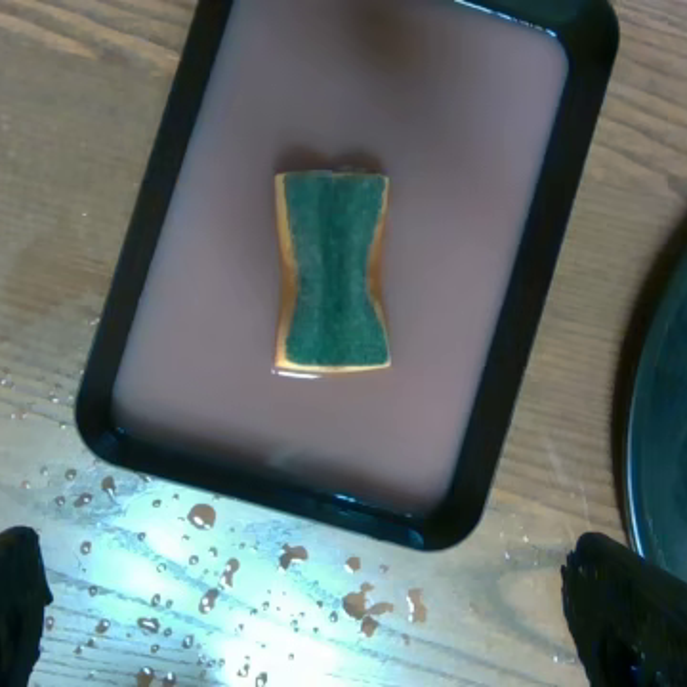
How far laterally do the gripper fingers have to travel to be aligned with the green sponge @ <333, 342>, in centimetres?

Right: 1.2 centimetres

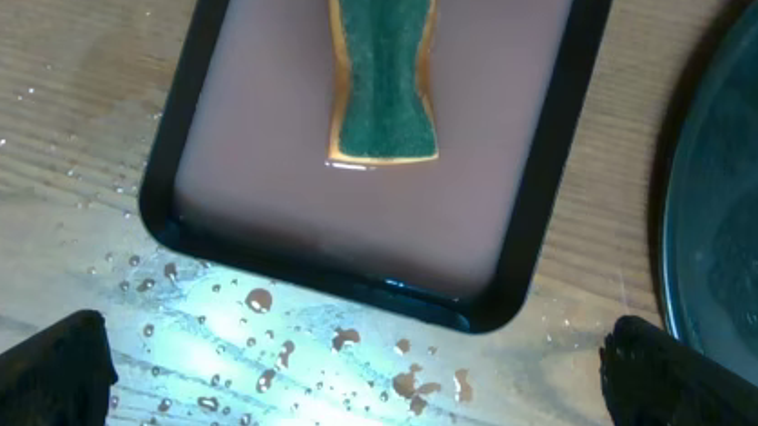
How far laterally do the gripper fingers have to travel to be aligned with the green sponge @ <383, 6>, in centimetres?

Right: 1.2 centimetres

